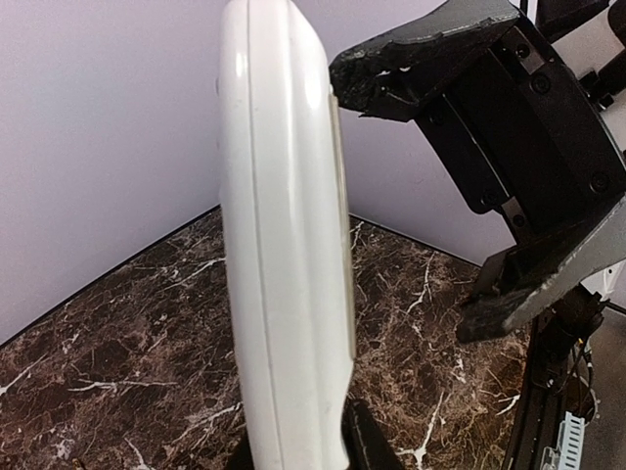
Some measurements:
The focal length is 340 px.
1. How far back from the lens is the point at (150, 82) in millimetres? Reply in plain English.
Close to 535 mm.
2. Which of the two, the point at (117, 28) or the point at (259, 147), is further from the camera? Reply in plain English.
I'd go with the point at (117, 28).
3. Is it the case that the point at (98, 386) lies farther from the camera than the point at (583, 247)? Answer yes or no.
Yes.
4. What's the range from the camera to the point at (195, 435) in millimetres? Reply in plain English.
I'd say 345 mm.
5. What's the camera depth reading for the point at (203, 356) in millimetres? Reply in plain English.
About 443 mm.
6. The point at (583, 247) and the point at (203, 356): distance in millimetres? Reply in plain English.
467 mm
